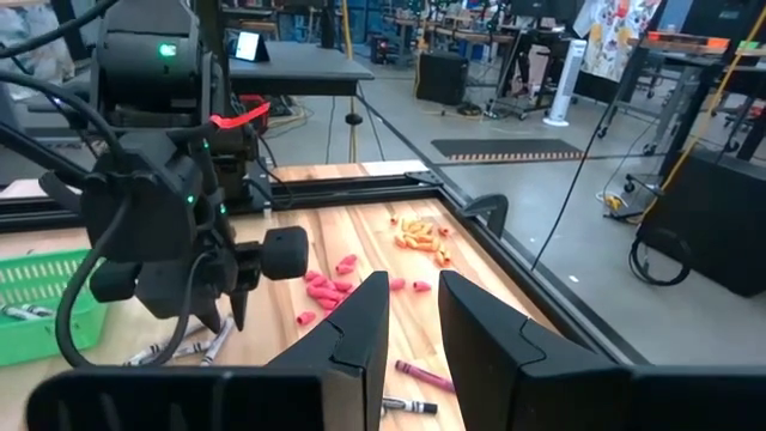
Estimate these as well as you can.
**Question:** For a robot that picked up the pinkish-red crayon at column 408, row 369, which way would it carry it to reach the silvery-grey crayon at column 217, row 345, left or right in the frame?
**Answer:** Left.

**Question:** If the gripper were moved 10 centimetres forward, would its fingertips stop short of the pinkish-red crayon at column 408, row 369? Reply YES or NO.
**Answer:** YES.

